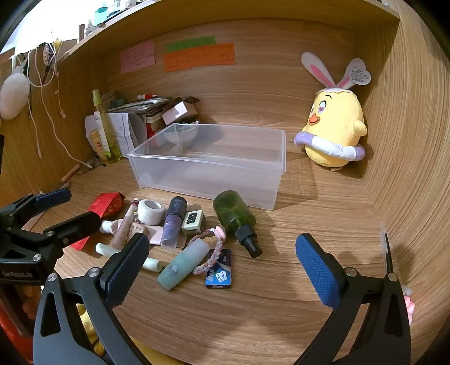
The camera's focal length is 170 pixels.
**Before I do anything, I need to know how wide the green bottle @ (235,216) is.**
I'd estimate 1.5 inches.

**How much distance separates the camera from the green bottle @ (235,216)?**
Maybe 8.0 inches.

**Tell me how far it is between the green bottle @ (235,216) and the yellow chick toy @ (330,136).**
That's roughly 9.3 inches.

